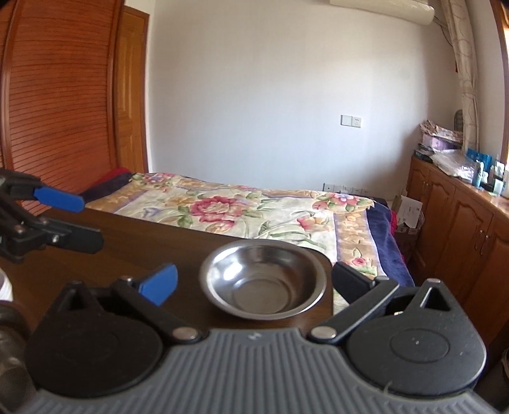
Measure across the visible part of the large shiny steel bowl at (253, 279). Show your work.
True size ~ 13.2 cm
Opposite edges: (199, 277), (326, 281)
Size in pixels = sqrt((326 - 199)**2 + (281 - 277)**2) = 127 px
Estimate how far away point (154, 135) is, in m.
2.159
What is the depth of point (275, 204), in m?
1.174
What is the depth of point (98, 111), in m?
1.013
